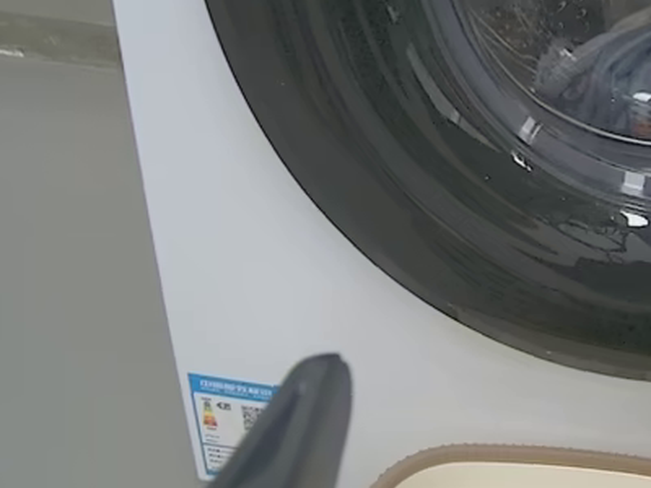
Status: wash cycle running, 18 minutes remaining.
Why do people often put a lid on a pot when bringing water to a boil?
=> A lid traps heat and steam, so the water boils faster.
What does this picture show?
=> It shows a close view of the front of a white washing machine with a dark round door, with a dark gripper finger in the foreground.
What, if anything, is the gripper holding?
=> Nothing that can be seen
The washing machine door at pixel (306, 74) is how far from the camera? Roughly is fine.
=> 0.39 m
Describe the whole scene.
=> A white front-loading washing machine fills most of the view, with its round dark door at the upper right and some fabric visible through the glass. A blue and white label is stuck near the machine's lower left corner, partly covered by a dark gripper finger. A grey surface lies to the left, and the rim of a cream and tan container shows at the bottom right.
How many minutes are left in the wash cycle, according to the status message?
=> 18 minutes
